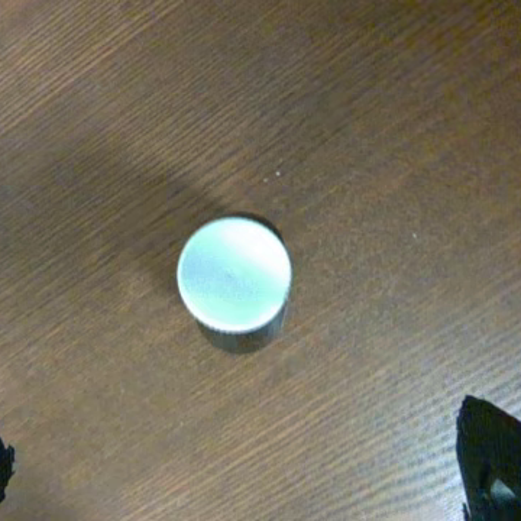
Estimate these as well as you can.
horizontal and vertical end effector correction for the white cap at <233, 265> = Right: 0.6 cm; up: 2.0 cm
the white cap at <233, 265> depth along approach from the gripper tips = 3.7 cm
